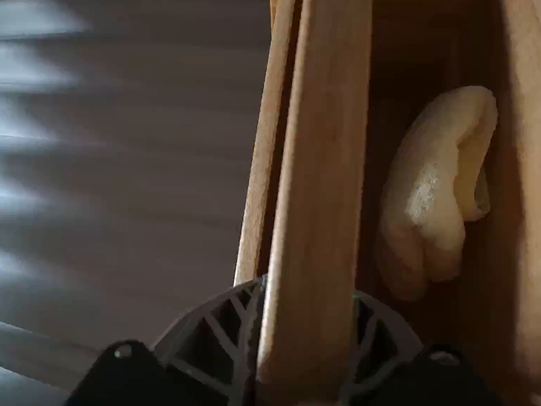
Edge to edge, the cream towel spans 9.6cm.
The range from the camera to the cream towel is 26.2cm.
